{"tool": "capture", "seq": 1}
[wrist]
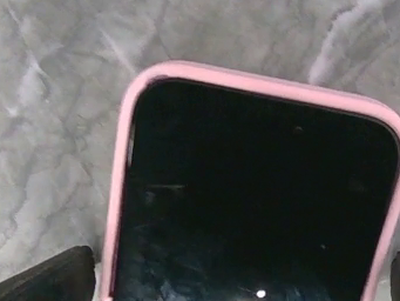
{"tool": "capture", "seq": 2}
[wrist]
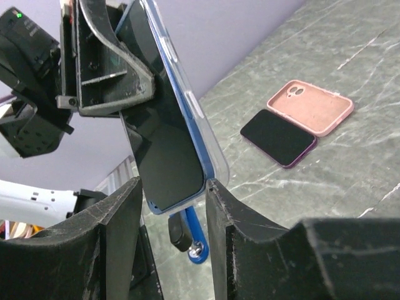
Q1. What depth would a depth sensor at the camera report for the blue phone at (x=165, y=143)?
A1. Around 0.178 m.

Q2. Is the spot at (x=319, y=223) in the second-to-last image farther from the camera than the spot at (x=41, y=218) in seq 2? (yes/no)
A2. No.

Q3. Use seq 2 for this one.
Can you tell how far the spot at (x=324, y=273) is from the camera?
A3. Around 0.031 m.

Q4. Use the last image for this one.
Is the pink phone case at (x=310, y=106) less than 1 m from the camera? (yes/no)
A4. Yes.

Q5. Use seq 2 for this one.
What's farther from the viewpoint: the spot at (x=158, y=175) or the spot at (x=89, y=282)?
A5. The spot at (x=158, y=175).

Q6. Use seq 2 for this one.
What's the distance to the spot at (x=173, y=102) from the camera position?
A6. Around 0.167 m.

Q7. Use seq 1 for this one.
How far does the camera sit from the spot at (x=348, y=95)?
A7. Around 0.132 m.

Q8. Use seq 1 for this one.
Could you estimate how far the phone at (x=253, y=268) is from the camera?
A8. Around 0.142 m.

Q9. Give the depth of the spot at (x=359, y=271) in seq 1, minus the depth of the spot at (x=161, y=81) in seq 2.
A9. -0.036 m.

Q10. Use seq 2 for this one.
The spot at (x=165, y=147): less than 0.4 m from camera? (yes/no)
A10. Yes.

